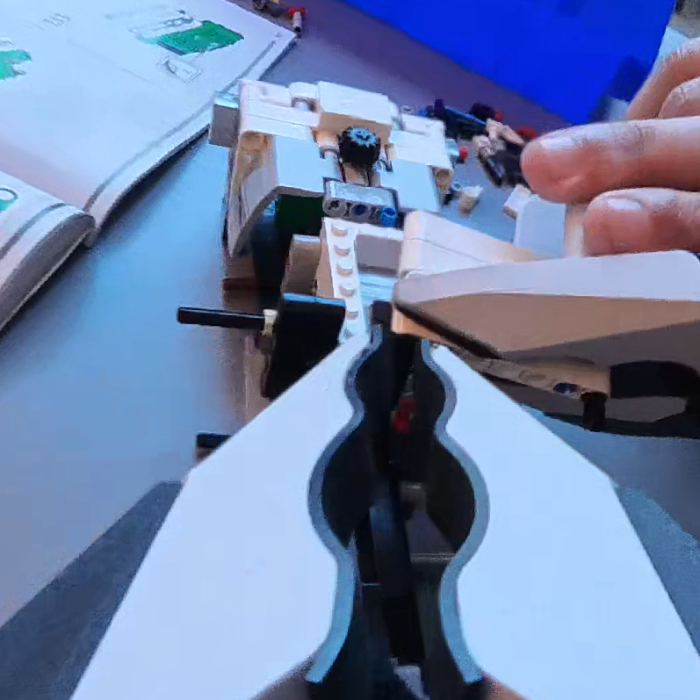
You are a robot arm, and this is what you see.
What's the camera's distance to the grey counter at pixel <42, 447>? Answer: 212 mm
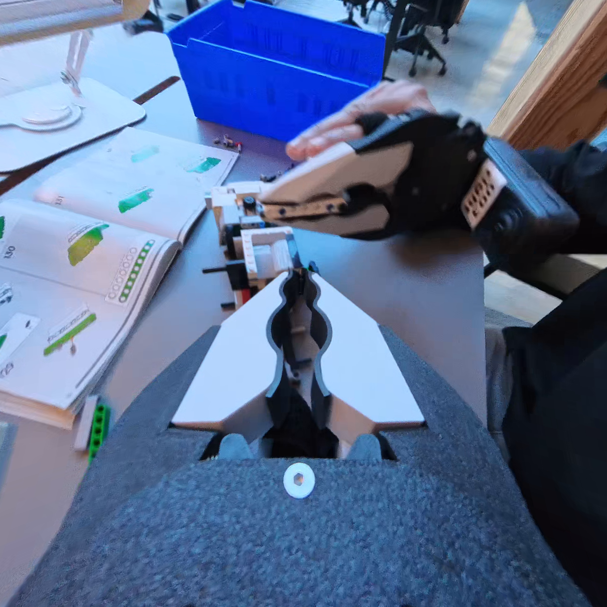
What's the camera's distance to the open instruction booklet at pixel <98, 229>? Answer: 263 mm
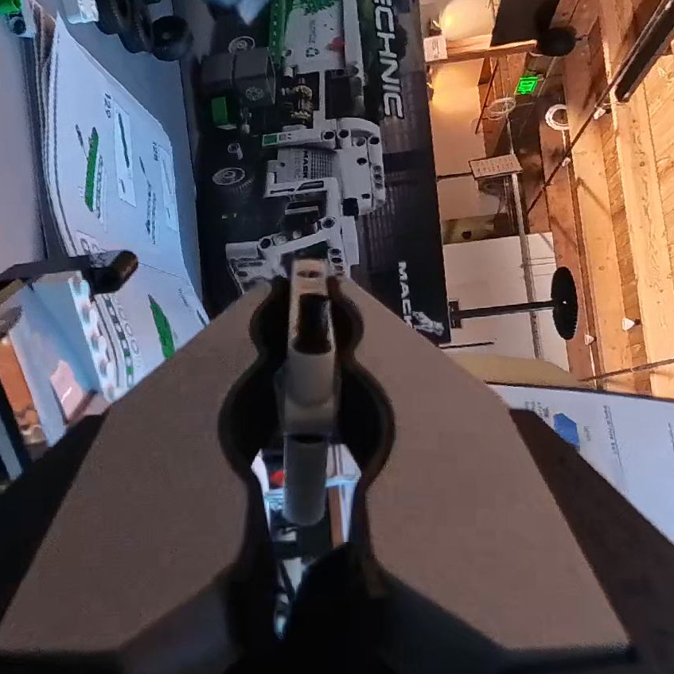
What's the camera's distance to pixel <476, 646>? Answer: 64 mm
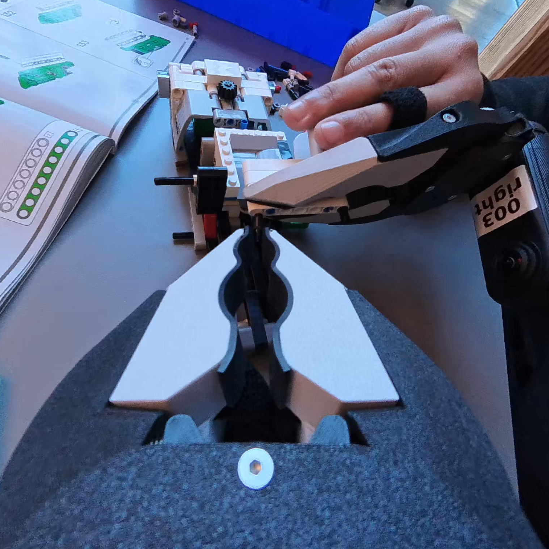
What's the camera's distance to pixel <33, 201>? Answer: 179 mm
